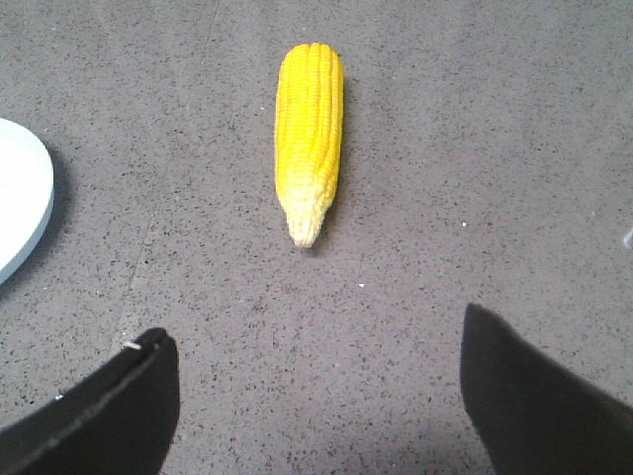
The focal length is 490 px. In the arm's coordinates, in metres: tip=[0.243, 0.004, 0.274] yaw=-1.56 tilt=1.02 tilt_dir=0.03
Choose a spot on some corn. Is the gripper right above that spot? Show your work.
Corn: pixel (310, 135)
Going straight down, the gripper lands: below the picture
Offset right in the picture ≈ -0.011 m
Offset up in the picture ≈ 0.205 m
Picture right, in the arm's axes = (cos(yaw), sin(yaw)) = (cos(-1.56), sin(-1.56)) = (0.011, -1.000)
Picture up, in the arm's axes = (-sin(yaw), cos(yaw)) = (1.000, 0.011)
Move = offset right × picture right + offset up × picture up = -0.011 × (0.011, -1.000) + 0.205 × (1.000, 0.011) = (0.205, 0.013) m
Target = tip + move = (0.243, 0.004) + (0.205, 0.013) = (0.448, 0.017) m
Length of the move = √(0.205² + 0.013²) = 0.205 m
Lined up (within 0.02 m)? 0.205 ≥ 0.02, so no
